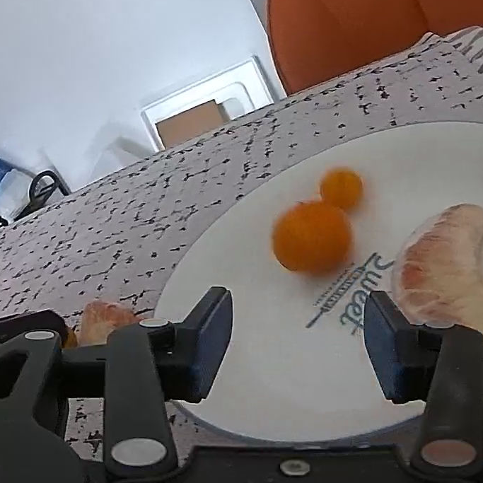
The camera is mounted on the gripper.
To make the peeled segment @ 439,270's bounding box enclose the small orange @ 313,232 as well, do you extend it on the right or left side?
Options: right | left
left
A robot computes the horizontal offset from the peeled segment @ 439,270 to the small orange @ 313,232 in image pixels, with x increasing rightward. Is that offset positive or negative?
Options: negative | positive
negative
